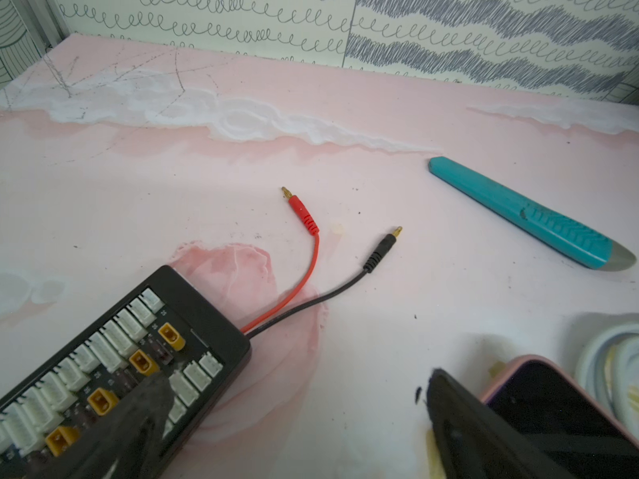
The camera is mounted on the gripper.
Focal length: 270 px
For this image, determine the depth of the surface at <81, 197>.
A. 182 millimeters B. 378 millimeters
A

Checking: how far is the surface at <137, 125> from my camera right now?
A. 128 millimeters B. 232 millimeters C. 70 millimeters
B

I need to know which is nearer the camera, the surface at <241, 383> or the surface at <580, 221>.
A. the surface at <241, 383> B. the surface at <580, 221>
A

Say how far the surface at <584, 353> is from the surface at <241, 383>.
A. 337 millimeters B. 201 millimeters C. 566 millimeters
B

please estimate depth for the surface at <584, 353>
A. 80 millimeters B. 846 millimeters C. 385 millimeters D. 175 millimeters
D

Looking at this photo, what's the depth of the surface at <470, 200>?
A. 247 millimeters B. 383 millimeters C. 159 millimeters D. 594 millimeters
A

